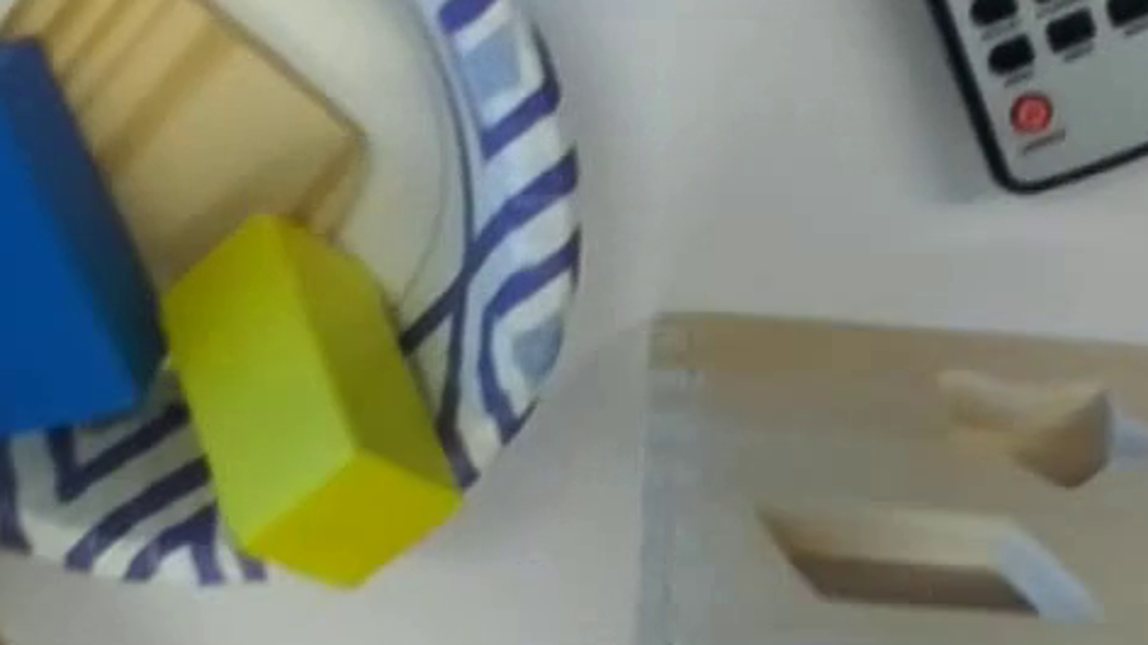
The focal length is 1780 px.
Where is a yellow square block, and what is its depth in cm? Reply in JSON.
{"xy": [329, 470], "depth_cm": 28.3}
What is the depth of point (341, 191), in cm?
31.7
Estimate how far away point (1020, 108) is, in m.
0.296
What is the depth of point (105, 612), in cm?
37.4
